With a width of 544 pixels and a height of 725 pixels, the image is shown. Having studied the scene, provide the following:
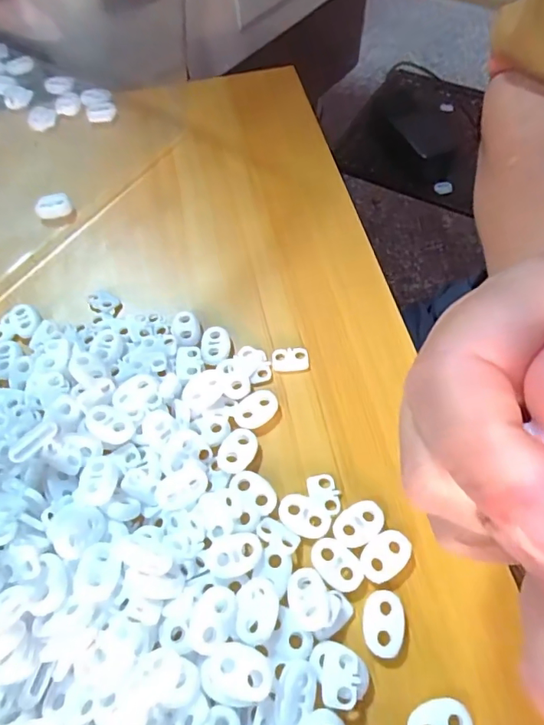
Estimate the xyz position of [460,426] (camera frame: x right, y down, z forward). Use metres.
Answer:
(0.035, 0.012, 0.089)

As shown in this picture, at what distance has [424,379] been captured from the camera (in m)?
0.10

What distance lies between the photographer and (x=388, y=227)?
3.363 feet

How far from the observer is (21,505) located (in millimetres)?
191

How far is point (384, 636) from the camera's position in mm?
180

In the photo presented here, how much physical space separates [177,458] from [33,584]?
0.07 metres

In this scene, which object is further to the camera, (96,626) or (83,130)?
(83,130)

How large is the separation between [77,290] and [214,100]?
188 mm

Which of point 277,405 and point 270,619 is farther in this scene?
point 277,405

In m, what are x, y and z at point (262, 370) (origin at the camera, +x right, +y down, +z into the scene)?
(-0.005, 0.004, 0.243)

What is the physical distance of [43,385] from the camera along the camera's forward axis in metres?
0.23

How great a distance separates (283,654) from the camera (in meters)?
0.18

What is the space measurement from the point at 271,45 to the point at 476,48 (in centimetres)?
79.9

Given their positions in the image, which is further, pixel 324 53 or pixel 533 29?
pixel 324 53

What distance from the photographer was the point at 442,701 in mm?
169

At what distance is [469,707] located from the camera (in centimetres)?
17.0

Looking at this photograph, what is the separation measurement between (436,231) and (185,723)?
1.01 metres

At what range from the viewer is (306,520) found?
20.2 cm

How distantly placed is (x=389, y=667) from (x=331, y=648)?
0.076 ft

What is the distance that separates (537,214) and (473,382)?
15.4 centimetres

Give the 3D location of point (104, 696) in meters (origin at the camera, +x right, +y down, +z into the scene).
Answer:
(-0.057, 0.114, 0.163)

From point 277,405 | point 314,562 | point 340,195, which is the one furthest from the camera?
point 340,195

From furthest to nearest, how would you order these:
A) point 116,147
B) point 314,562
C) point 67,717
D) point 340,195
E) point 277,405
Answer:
point 116,147 > point 340,195 > point 277,405 > point 314,562 > point 67,717
